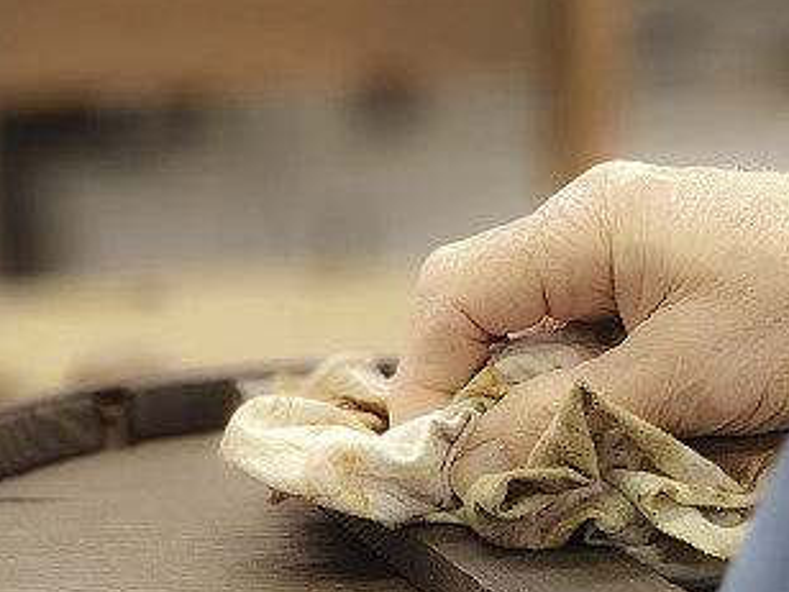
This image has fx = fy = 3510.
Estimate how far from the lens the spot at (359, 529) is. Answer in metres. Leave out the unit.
1.076

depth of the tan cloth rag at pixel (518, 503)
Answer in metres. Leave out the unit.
1.047

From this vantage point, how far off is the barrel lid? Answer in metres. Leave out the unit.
1.047

